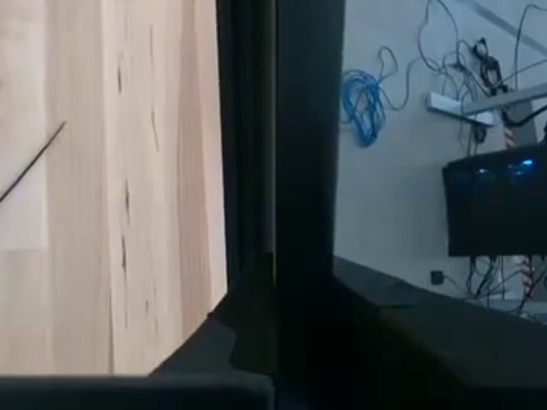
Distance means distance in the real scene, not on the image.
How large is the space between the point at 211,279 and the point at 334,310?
13.24 inches

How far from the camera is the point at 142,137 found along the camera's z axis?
37.4cm

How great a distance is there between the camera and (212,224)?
413 millimetres

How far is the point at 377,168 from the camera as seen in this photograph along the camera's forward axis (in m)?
2.128

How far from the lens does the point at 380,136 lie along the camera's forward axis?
216.4 cm

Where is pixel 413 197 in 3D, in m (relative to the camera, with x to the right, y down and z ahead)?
(0.633, -0.037, 2.305)

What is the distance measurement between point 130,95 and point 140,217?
9.4cm

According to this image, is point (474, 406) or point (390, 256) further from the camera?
point (390, 256)

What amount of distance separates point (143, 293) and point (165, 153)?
11.0cm

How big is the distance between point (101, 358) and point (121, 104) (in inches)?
7.27

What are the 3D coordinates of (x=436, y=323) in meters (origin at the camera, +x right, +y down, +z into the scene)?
(0.019, 0.014, 0.061)

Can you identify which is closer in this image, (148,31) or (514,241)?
(148,31)

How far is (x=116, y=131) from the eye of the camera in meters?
0.358

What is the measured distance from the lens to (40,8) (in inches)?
12.82

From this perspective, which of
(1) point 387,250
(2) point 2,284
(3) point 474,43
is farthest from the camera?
(3) point 474,43

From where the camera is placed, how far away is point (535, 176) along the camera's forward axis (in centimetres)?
222.4

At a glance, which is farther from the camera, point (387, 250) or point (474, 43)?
point (474, 43)

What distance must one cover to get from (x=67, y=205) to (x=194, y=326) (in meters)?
0.139

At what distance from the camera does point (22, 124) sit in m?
0.310

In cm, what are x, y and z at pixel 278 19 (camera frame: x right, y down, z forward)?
(0.1, -2.5, 6.6)

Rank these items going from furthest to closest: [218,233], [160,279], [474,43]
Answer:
[474,43]
[218,233]
[160,279]

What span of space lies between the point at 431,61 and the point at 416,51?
0.138 metres

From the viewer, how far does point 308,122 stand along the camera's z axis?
7.2 cm
